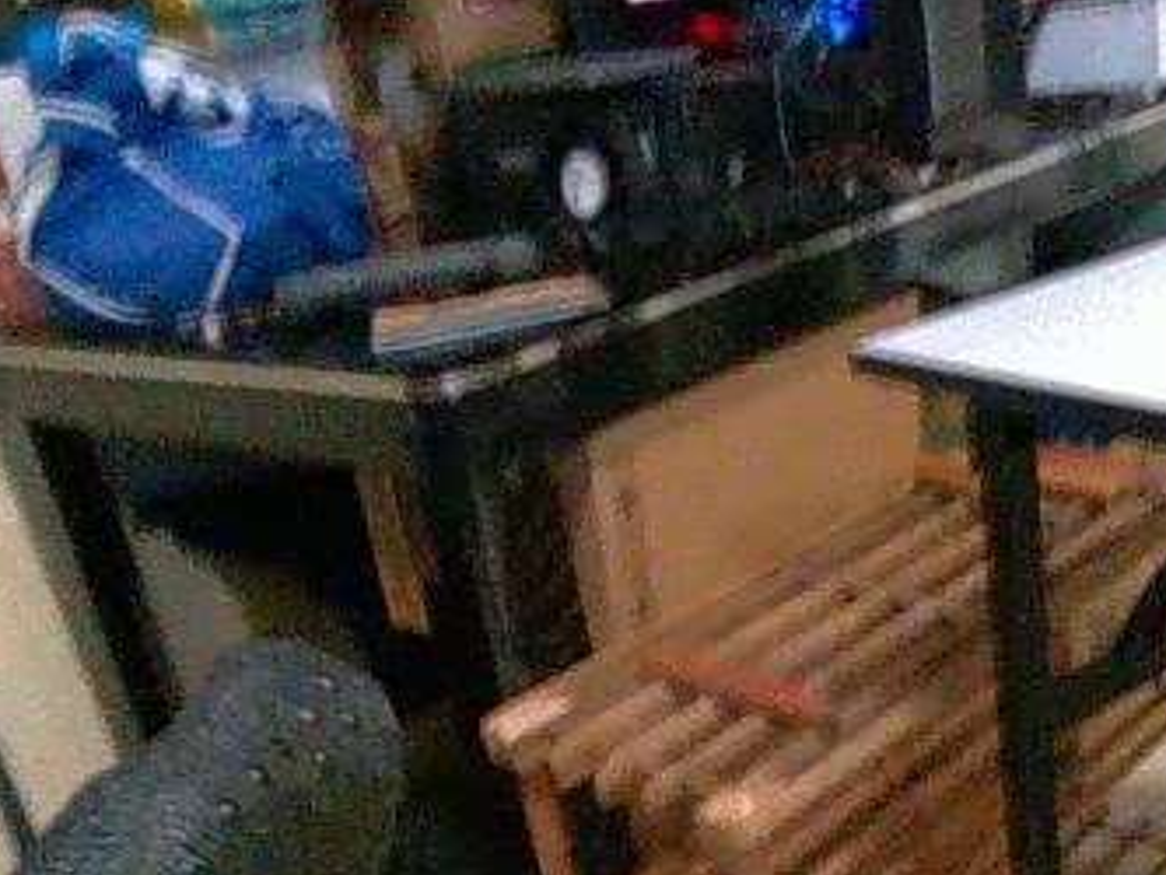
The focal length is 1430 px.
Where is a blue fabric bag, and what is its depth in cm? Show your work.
Location: (187, 187)
Edge pixels: (31, 175), (363, 189)
Apparent span = √((363 - 31)² + (189 - 175)²) = 332 px
Actual span ≈ 25.4 cm
Depth = focal length · actual span / apparent span = 1430 · 25.4 / 332 = 109.4 cm
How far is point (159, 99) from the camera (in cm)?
111.2
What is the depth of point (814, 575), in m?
1.02
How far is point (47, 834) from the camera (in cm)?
7.4
